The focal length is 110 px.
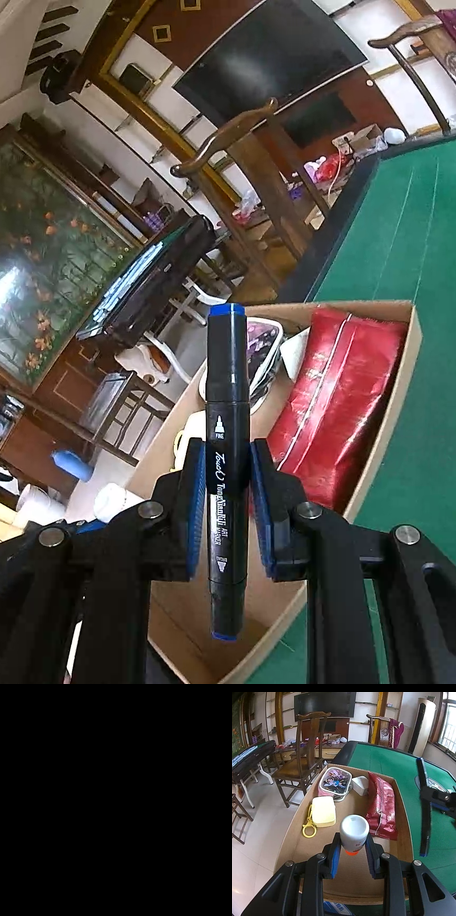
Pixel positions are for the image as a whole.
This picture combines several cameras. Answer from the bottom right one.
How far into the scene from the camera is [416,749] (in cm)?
147.3

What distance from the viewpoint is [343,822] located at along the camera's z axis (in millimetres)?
96

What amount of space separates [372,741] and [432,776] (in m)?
1.767

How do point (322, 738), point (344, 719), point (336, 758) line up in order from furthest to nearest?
point (344, 719) > point (322, 738) > point (336, 758)

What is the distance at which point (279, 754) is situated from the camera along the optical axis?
1.763 m

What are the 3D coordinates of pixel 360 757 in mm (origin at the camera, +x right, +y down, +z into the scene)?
(73, -220, 463)

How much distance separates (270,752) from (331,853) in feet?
5.759

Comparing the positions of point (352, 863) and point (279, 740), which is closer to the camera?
point (352, 863)

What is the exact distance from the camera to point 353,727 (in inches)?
70.64

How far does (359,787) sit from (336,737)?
2006mm

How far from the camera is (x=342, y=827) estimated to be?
94 mm

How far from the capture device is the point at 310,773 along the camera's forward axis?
91.4cm

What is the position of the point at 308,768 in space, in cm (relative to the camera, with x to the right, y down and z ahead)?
(-33.2, -32.6, 90.2)

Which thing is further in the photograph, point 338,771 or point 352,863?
point 338,771

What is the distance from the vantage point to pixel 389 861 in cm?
6.6

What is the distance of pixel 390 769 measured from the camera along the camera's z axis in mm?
399

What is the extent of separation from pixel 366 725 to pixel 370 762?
6.437 ft

